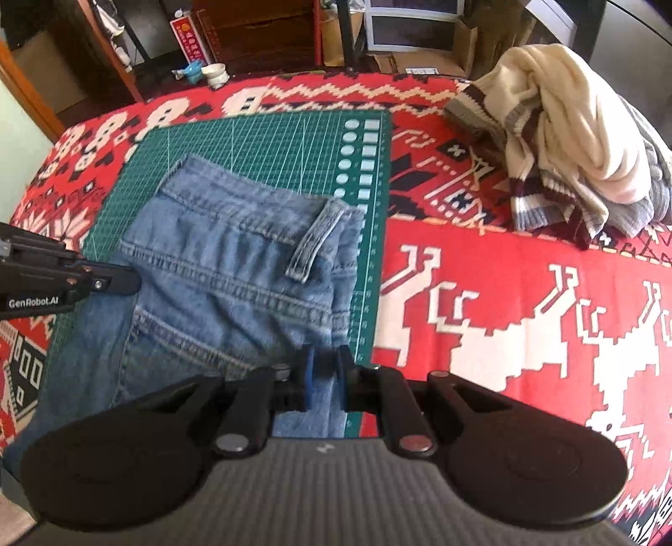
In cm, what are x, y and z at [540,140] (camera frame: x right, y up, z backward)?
(16.7, 10.5, -18.1)

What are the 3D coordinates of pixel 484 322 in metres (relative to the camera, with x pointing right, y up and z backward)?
(0.102, -0.029, -0.179)

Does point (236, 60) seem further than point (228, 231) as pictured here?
Yes

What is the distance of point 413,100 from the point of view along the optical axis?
28.0 centimetres

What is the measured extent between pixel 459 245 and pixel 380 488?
19.0 cm

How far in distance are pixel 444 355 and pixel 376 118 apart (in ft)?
0.73

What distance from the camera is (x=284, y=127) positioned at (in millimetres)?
282

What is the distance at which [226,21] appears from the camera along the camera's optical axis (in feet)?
3.33

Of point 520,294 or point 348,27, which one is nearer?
point 520,294

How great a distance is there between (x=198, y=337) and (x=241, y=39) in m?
1.50

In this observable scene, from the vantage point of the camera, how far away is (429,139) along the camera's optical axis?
0.824ft

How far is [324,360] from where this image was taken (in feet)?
0.54

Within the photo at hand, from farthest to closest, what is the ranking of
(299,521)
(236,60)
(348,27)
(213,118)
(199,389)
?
(236,60) > (348,27) > (213,118) > (199,389) > (299,521)

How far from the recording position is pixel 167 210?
0.22m

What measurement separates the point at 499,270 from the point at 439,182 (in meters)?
0.09

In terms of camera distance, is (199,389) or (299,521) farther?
(199,389)

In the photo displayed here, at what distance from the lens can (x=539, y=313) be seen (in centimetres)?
17.3

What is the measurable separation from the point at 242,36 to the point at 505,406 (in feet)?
5.22

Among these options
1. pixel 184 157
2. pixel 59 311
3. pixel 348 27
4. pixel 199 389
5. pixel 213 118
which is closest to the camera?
pixel 199 389

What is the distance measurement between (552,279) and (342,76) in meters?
0.31

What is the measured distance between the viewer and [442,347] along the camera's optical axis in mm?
177

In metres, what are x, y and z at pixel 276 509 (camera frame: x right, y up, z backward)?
(-0.007, -0.036, -0.038)

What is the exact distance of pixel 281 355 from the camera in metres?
0.17
